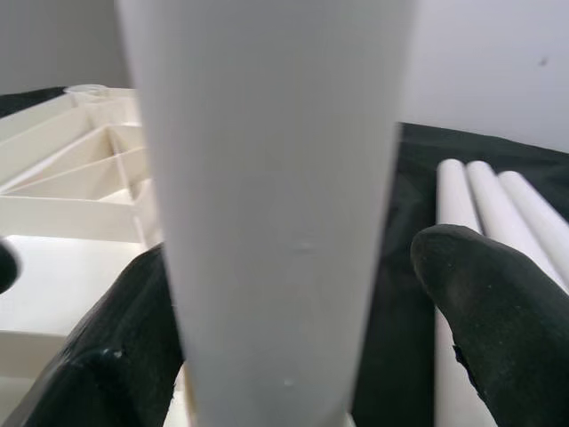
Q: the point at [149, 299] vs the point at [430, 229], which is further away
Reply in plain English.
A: Of the point at [149, 299] and the point at [430, 229], the camera is farther from the point at [430, 229].
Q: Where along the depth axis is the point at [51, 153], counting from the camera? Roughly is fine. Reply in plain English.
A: In camera coordinates, the point at [51, 153] has a depth of 14 in.
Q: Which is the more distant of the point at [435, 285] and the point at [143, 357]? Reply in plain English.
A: From the camera's viewpoint, the farther of the point at [435, 285] and the point at [143, 357] is the point at [435, 285].
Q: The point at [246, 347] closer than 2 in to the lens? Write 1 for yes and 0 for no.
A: 0
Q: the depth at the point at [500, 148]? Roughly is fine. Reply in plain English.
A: The point at [500, 148] is at a depth of 16 in.
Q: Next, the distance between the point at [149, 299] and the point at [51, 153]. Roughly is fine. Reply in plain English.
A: A string stretched from the point at [149, 299] to the point at [51, 153] would measure 14 in.
